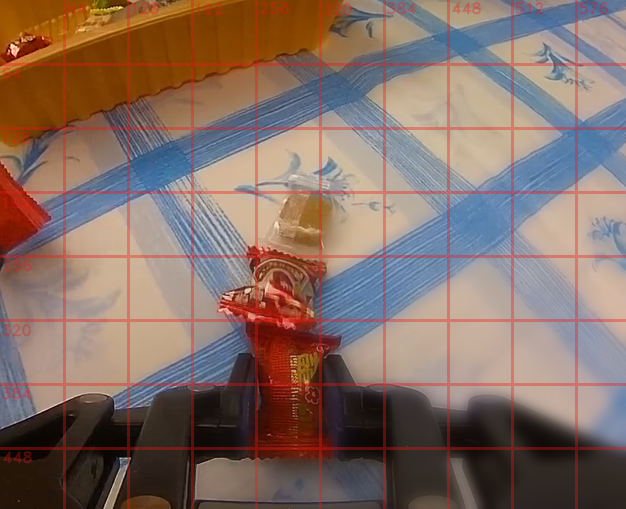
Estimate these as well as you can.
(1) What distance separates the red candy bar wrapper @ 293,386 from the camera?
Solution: By my estimate, the red candy bar wrapper @ 293,386 is 13.4 cm from the camera.
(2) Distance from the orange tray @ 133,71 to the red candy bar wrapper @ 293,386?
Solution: The red candy bar wrapper @ 293,386 and the orange tray @ 133,71 sit about 19.9 cm from each other.
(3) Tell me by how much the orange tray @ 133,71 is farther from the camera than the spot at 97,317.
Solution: Seen from the camera, the orange tray @ 133,71 lies further off than the spot at 97,317 by about 5.3 cm.
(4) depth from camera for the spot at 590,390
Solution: The spot at 590,390 lies at roughly 17.5 cm from the camera.
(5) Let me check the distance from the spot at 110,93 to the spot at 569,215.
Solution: A string stretched from the spot at 110,93 to the spot at 569,215 would measure 25.8 cm.
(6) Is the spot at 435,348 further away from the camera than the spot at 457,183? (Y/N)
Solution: N
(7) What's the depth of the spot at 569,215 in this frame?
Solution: From the lens, the spot at 569,215 is about 22.6 cm away.
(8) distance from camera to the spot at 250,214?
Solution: Seen from the camera, the spot at 250,214 lies at a depth of 22.4 cm.
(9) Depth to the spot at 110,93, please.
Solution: The spot at 110,93 sits 25.2 cm from the camera.
